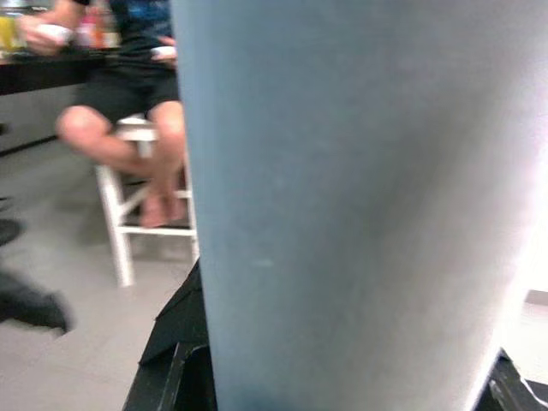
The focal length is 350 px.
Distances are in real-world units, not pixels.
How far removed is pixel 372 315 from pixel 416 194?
0.020 meters

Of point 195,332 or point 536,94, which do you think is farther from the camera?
point 195,332

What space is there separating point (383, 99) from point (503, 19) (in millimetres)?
16

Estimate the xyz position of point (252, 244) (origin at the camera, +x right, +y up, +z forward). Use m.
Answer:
(-0.003, -0.007, 0.051)

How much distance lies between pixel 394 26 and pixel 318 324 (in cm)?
4.2

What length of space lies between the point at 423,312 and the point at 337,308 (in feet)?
0.043

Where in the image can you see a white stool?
(118, 227)

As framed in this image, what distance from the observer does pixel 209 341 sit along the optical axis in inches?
2.40

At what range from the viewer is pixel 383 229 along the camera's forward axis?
4.7 centimetres

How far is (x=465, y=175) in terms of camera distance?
0.045 metres

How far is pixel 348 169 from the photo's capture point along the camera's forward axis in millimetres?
44

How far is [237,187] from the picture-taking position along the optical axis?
49mm

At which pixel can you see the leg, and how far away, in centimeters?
(342, 205), 4.6 centimeters

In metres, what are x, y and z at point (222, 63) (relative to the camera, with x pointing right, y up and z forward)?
(-0.007, 0.017, 0.044)

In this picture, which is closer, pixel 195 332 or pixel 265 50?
pixel 265 50

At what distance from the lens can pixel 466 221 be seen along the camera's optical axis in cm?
4.7

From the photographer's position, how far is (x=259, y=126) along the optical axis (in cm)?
4.5

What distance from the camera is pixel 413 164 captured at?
44 mm
